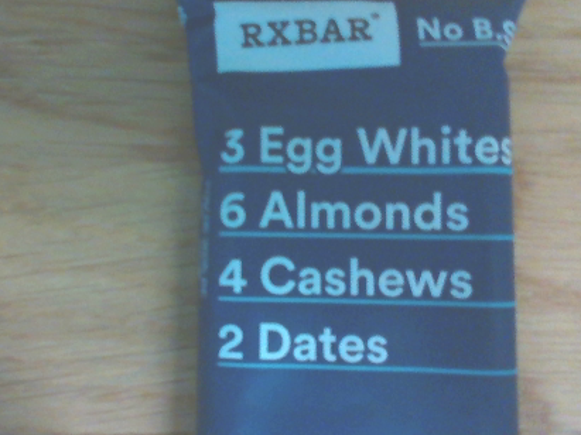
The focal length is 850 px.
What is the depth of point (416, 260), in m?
0.160
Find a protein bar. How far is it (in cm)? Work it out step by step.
Pixel: (358, 253)
Edges: (201, 240), (513, 240)
Apparent span = 513 - 201 = 312 px
Physical span ~ 5.9 cm
Depth = focal length * physical span / apparent span = 850 * 5.9 / 312 = 16.1 cm
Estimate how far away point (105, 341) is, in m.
0.174
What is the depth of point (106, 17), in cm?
17.7
